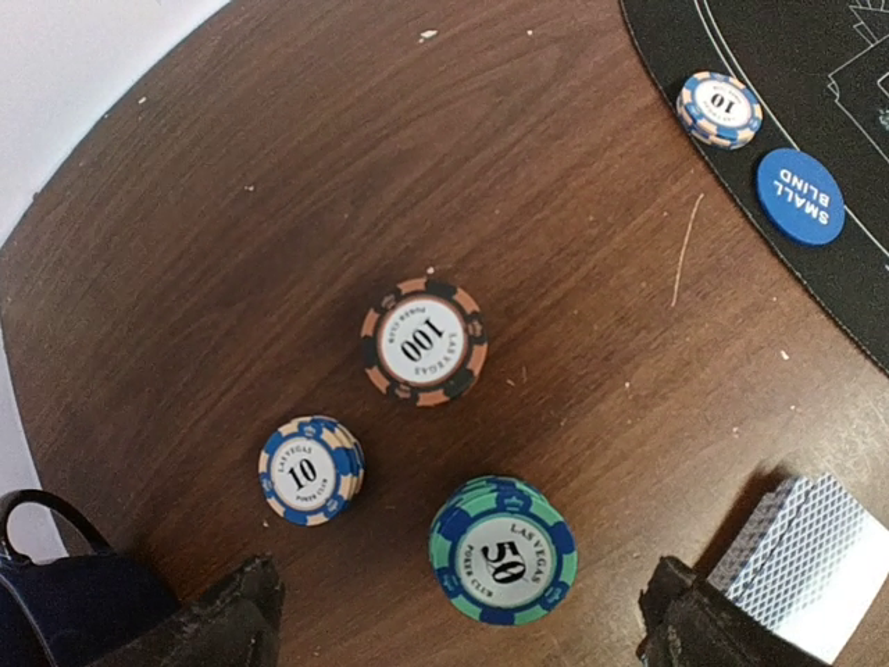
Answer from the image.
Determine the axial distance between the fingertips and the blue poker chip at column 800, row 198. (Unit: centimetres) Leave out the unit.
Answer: 11.5
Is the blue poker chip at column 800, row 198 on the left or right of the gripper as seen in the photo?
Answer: right
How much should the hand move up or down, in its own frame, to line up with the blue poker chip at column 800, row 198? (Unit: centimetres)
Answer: up by 8.0
